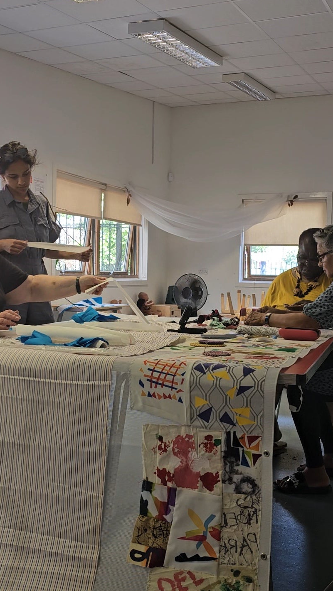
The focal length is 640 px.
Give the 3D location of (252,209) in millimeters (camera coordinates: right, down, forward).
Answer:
(963, -974, 7249)

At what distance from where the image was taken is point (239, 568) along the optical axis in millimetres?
1822

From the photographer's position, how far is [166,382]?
1.92 metres

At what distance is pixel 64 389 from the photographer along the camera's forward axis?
204 cm

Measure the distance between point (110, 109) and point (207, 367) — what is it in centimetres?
560

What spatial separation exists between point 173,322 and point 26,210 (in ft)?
3.90

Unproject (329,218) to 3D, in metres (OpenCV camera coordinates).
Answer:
(1.86, -0.89, 7.41)

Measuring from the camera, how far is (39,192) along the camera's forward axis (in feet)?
19.2

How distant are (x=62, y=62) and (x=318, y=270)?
332 cm

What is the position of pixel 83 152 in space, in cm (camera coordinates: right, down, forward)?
(-85, -146, 652)

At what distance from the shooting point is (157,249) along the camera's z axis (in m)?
8.13

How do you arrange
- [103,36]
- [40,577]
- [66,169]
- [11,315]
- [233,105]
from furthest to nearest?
[233,105], [66,169], [103,36], [11,315], [40,577]

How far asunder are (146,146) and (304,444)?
5.26m

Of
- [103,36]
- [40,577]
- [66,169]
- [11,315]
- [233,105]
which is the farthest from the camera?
[233,105]

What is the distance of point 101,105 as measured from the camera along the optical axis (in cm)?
680

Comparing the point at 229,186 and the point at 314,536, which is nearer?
the point at 314,536

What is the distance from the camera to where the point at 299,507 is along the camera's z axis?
3111mm

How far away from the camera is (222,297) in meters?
7.77

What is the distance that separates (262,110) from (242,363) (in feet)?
20.6

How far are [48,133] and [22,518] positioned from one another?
14.8 ft

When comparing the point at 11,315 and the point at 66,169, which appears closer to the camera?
the point at 11,315

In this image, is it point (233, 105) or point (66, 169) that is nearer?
point (66, 169)

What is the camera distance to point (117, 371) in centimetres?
199
